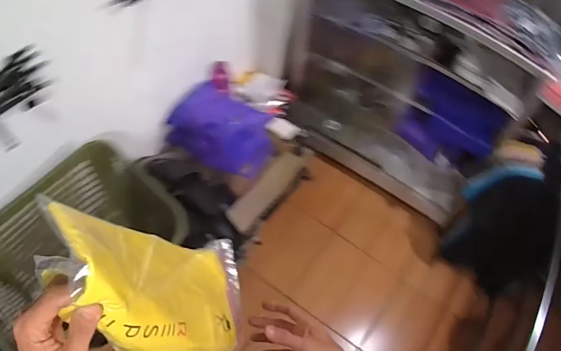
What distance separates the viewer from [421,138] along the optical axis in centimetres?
152.0

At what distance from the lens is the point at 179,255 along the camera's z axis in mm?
468

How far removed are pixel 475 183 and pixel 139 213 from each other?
1.256 m

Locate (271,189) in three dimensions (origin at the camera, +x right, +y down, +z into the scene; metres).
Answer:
(-0.039, 0.057, 1.614)

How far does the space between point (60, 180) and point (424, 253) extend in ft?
5.110

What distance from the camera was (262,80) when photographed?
161.2 centimetres

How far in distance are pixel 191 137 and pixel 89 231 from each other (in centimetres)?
135.9

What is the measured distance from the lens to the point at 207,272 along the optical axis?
51.1cm

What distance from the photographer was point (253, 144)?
53.67 inches

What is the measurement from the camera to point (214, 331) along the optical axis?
1.451ft

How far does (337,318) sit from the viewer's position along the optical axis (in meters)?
1.584

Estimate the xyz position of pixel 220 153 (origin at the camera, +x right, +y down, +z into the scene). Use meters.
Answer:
(-0.233, -0.087, 1.489)

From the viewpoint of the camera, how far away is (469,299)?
1.600 meters

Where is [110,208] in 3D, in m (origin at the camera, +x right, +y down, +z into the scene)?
(-0.515, 0.099, 1.086)

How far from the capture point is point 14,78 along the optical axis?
0.694 m

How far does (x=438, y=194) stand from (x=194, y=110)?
47.48 inches

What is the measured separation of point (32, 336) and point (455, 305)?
176.6 cm
